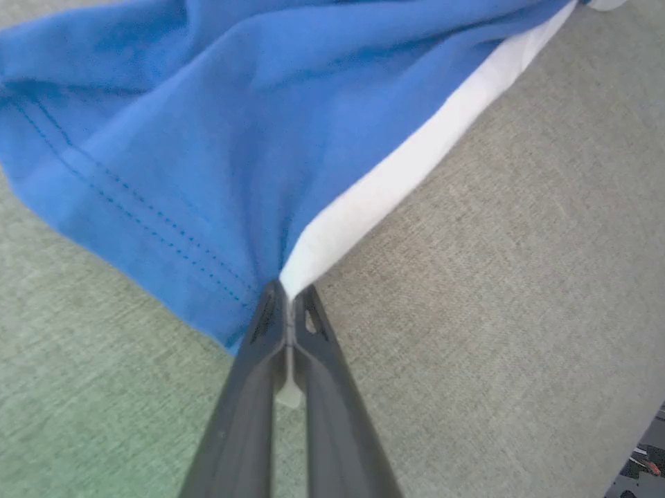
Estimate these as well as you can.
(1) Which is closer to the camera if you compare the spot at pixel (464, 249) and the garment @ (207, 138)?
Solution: the garment @ (207, 138)
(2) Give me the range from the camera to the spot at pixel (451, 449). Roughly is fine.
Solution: ~113mm
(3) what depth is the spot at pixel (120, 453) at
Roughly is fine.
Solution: ~82mm
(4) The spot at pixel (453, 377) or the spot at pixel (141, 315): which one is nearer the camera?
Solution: the spot at pixel (141, 315)
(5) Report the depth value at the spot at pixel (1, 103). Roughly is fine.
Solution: ~90mm
